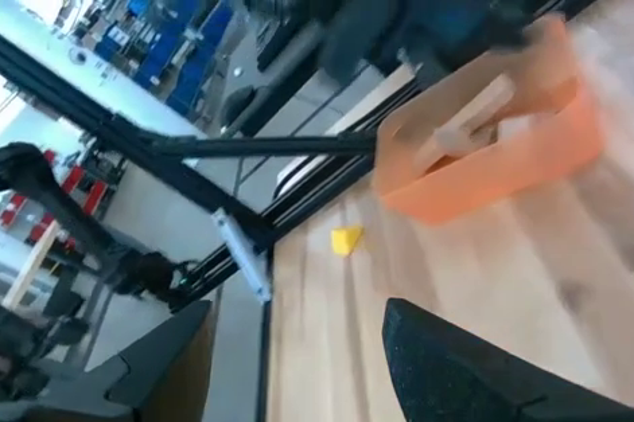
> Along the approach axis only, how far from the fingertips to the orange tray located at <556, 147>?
25.1 cm in the pointing direction.
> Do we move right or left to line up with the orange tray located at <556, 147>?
Right, judging by the image.
